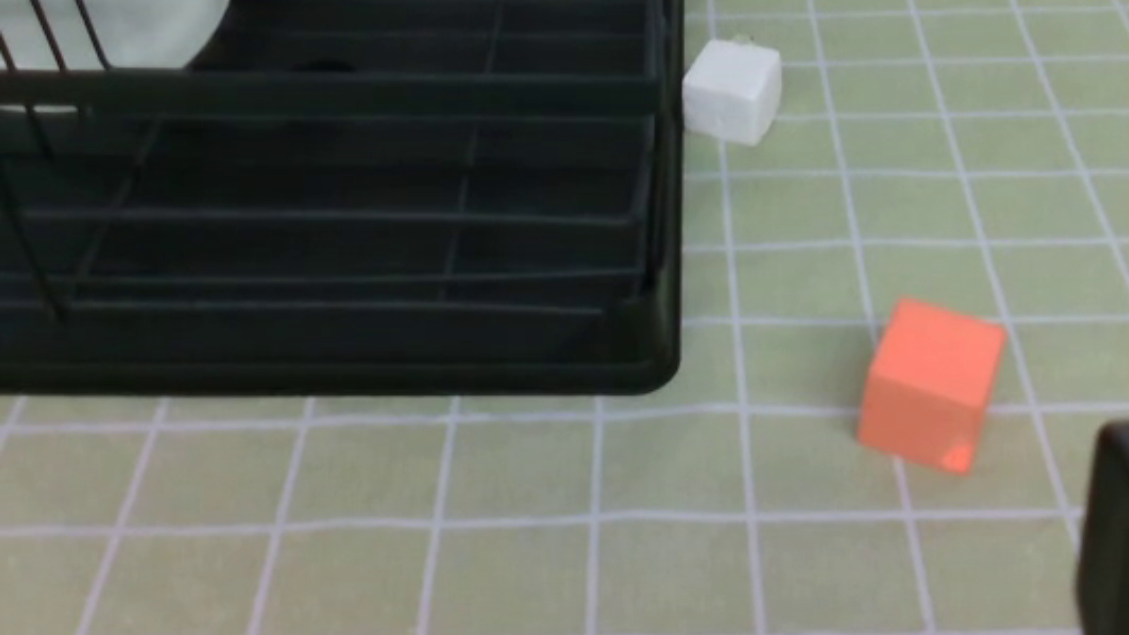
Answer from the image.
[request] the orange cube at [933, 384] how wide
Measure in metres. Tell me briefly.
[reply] The orange cube at [933, 384] is roughly 0.039 m across.
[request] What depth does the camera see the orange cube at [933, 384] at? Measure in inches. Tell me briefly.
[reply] The orange cube at [933, 384] sits 16.5 in from the camera.
